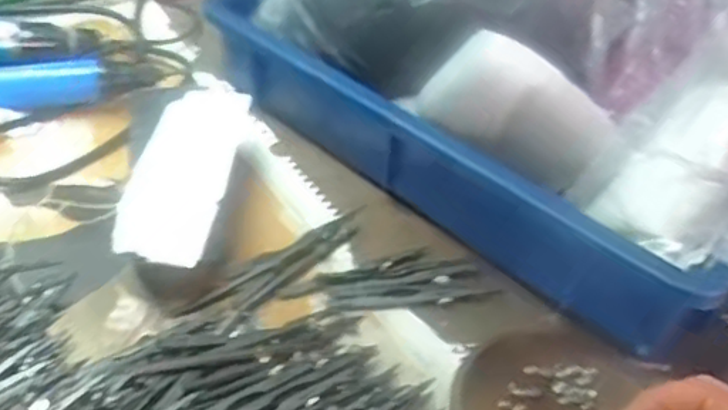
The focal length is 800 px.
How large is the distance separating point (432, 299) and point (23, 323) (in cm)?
24.7

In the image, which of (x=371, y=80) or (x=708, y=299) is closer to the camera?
(x=708, y=299)

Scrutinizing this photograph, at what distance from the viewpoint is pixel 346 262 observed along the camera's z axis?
1.749 ft

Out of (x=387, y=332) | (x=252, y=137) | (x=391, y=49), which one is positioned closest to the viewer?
(x=387, y=332)

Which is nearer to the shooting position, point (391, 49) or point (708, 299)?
point (708, 299)

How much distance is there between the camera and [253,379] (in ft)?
1.36

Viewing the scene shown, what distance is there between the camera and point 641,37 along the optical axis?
579 mm

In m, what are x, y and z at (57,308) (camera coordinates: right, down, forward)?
(-0.184, 0.062, 0.464)

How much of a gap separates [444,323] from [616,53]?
0.770 feet

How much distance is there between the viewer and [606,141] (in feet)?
1.58

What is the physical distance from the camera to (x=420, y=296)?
0.51m

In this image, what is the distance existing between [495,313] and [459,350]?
41 millimetres

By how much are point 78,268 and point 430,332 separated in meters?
0.22

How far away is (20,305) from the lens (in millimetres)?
455

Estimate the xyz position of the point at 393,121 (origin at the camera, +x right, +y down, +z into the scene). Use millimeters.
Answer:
(18, -54, 525)

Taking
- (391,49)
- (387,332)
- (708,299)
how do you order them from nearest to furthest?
(708,299) → (387,332) → (391,49)

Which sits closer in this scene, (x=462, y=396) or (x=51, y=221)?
(x=462, y=396)

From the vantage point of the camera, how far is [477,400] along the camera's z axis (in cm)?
43.1

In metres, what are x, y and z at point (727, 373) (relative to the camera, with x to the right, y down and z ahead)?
(0.212, 0.099, 0.501)

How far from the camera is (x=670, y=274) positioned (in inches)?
16.75

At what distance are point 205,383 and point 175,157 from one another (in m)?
0.18

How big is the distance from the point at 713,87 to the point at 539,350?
193 millimetres

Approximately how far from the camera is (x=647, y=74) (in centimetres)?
57.3
